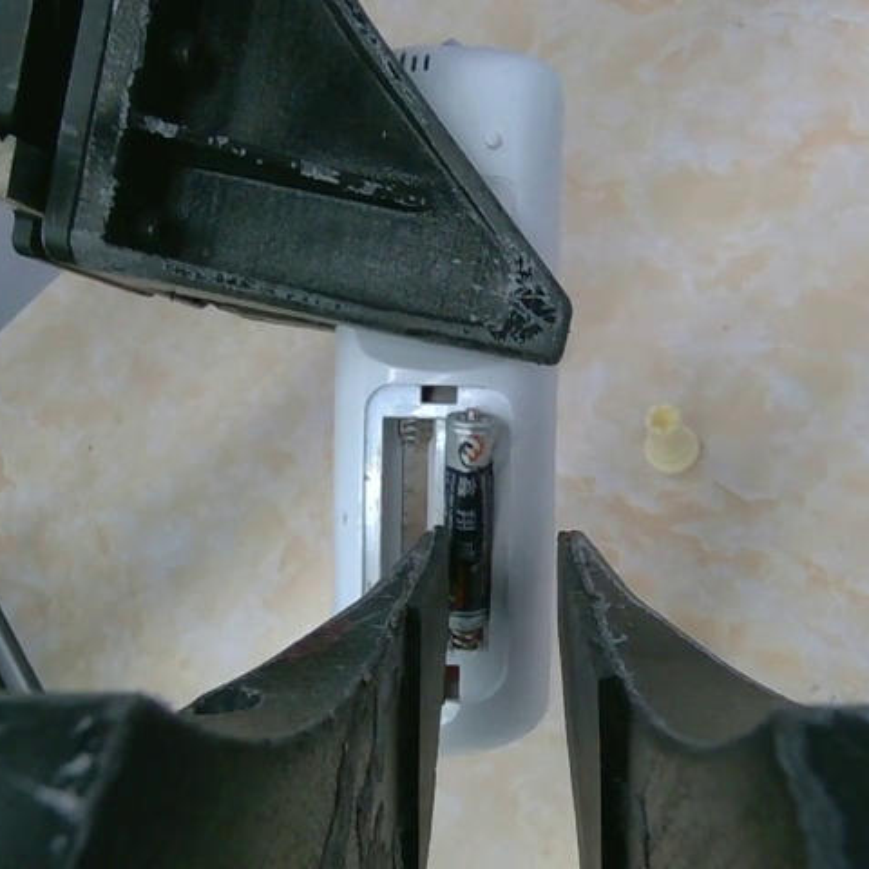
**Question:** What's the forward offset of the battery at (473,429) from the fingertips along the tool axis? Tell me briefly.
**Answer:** It's 17 millimeters.

